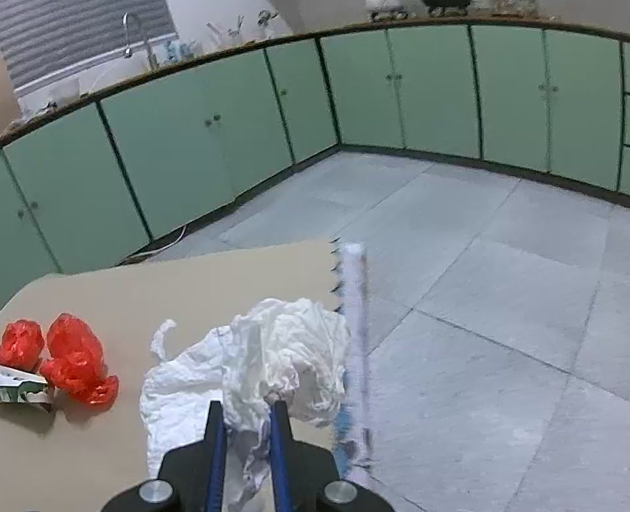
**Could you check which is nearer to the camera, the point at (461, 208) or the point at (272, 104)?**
point at (461, 208)

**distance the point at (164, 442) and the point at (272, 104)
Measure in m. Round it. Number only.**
2.1

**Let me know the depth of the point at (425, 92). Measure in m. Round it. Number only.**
1.9

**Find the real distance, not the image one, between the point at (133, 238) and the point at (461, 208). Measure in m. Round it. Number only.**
1.4

